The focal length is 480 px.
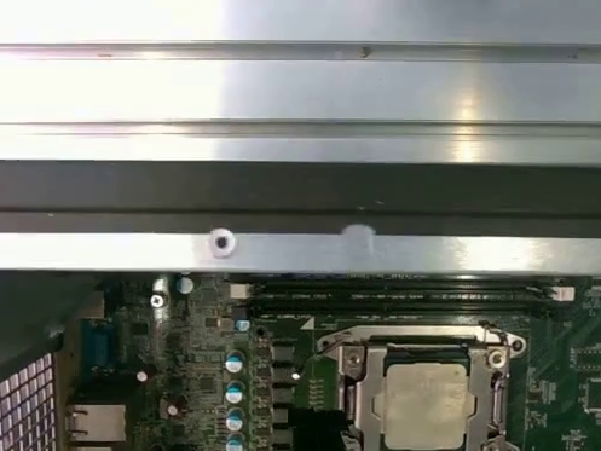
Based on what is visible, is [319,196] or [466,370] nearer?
[319,196]

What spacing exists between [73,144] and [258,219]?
20.7cm

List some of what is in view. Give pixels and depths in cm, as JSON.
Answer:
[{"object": "metal side wall", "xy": [288, 191], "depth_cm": 8.1}, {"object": "cpu", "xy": [422, 402], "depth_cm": 23.0}]

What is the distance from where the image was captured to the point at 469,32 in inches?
10.18

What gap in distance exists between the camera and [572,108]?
0.866ft

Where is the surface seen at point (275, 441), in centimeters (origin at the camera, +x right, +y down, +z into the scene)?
(-1.3, 10.8, 23.3)

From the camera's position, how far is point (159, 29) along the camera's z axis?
9.85 inches

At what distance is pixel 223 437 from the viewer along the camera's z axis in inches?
9.23

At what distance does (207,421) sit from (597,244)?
8.00 inches

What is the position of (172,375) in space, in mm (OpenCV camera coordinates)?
(-64, 75, 233)

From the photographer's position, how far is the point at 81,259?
0.08 meters

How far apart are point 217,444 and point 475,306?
0.15 meters

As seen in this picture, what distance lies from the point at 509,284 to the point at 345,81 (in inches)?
5.26

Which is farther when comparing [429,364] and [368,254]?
[429,364]

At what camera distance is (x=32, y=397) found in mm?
176

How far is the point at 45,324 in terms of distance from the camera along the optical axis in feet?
0.48

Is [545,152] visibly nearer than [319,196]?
No

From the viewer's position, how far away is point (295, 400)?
235 mm
